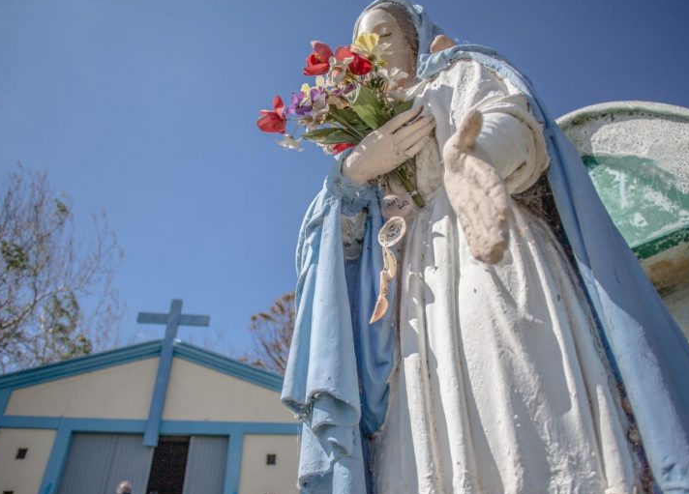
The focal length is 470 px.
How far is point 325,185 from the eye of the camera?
6.74 feet

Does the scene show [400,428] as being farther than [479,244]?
Yes

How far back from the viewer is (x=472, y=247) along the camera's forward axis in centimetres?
106

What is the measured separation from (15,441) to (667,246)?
10.1 m

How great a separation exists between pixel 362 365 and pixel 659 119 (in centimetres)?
170

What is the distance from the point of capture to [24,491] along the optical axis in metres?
7.74

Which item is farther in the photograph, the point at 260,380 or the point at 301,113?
the point at 260,380

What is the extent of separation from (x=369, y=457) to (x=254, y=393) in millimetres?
8344

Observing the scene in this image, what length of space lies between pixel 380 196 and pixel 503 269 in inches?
33.1

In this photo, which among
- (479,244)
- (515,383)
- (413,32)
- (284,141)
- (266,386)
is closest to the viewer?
(479,244)

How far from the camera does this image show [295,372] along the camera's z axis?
1.62m

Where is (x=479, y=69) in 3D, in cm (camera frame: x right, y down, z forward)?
(55, -72, 192)

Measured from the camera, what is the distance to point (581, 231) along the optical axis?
1493 millimetres

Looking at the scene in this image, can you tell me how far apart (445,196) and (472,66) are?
608 mm

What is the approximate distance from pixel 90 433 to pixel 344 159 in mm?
9156

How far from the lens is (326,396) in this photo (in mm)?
1480

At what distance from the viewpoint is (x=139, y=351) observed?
9530 millimetres

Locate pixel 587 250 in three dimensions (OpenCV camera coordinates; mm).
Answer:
(736, 12, 1431)

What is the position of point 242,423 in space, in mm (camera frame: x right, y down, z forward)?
(-1983, 3439, 8996)

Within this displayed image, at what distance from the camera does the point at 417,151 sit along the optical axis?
1922 mm

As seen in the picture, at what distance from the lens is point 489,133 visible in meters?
1.38

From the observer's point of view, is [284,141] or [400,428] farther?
[284,141]

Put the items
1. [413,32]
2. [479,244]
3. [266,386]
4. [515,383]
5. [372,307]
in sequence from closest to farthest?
[479,244], [515,383], [372,307], [413,32], [266,386]
